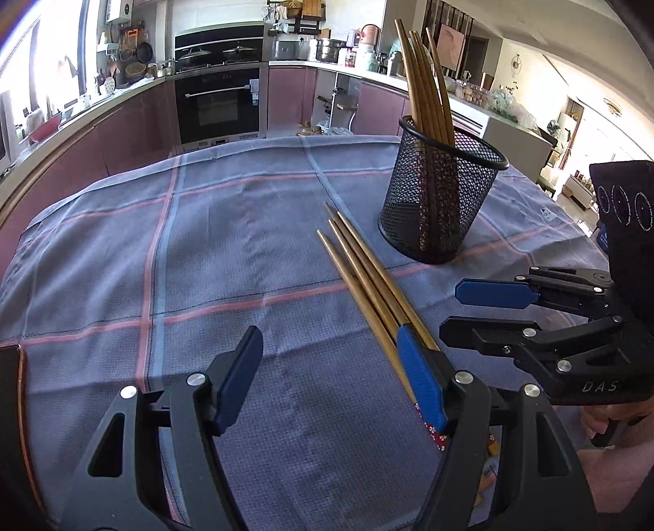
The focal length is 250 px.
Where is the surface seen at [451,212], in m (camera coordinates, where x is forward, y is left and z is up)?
(0.166, -0.089, 0.038)

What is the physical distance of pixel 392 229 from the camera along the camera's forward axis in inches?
7.96

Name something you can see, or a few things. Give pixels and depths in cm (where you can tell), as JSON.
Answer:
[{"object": "mesh holder", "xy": [442, 196]}, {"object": "checked cloth", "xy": [204, 245], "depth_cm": 18.0}]

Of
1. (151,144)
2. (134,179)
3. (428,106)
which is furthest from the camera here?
(151,144)

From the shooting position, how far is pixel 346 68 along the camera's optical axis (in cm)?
119.3

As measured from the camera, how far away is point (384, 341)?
143 millimetres

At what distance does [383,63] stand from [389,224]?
1468 millimetres

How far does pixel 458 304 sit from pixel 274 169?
0.759ft

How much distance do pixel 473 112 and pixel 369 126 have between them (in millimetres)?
719

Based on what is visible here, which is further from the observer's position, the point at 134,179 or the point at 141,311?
the point at 134,179

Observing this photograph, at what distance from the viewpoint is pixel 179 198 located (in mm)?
218

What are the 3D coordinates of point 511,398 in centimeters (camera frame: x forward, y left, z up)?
(6.2, -6.4, -4.7)

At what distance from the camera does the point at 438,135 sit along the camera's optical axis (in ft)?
0.571

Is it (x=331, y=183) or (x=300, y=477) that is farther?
(x=331, y=183)

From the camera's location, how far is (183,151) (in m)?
1.894

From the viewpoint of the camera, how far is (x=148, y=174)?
242 mm

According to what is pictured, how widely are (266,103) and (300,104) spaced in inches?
12.59

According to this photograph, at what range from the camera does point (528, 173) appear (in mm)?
797
